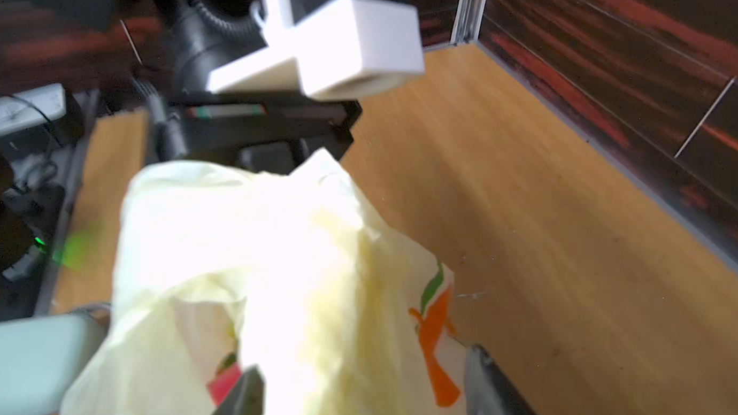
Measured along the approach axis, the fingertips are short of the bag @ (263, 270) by 13 mm.
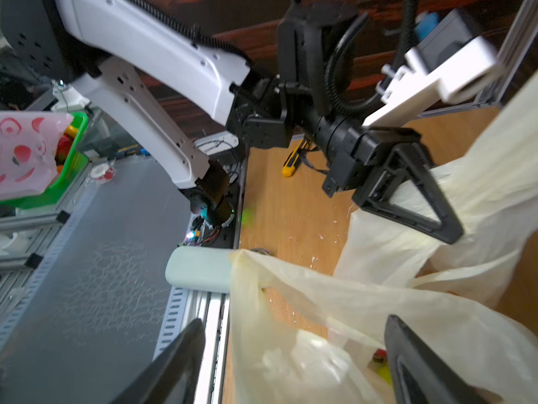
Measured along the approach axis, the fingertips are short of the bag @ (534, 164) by 52 mm.
